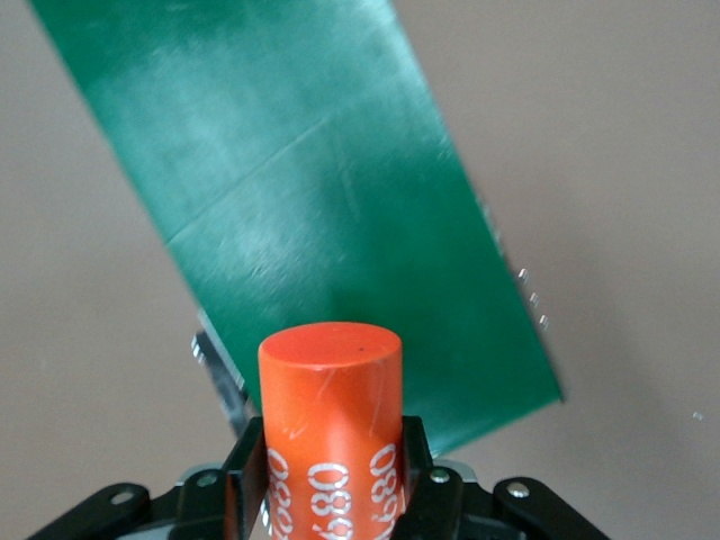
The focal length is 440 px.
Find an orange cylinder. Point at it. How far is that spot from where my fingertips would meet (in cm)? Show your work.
Where the fingertips would meet: pixel (336, 439), depth ~ 16.4 cm
Orange cylinder: pixel (331, 376), depth ~ 11.6 cm
Ahead = object depth - fingertip depth = 11.6 - 16.4 = -4.8 cm
Right of the fingertips ~ 0.2 cm
Down from the fingertips ~ -3.5 cm
Total distance = sqrt(ahead**2 + right**2 + down**2) = sqrt((-4.8)**2 + 0.2**2 + (-3.5)**2) = 5.9 cm
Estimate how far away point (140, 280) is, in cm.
28.4
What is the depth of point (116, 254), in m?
0.28
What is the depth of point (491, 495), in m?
0.11
